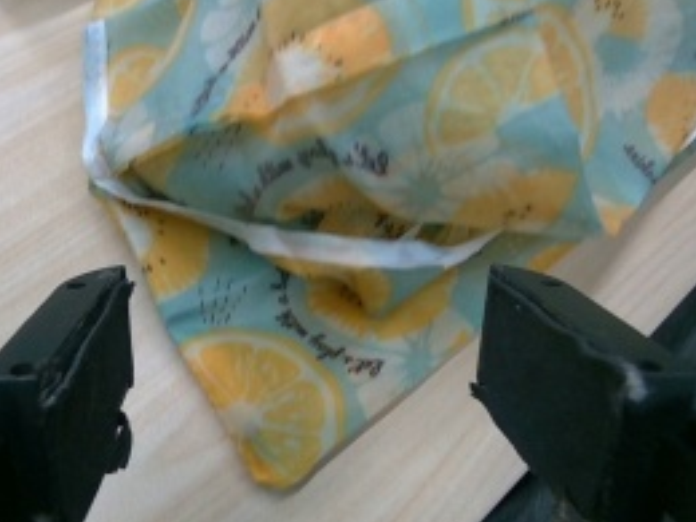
point (236,95) z distance from camera (cm) ... 14.0
the cloth located at (392,143) distance from lens (cm) ... 13.5
point (595,266) z-depth (cm) ... 20.4
point (202,100) vs point (592,453) nearer camera ... point (592,453)
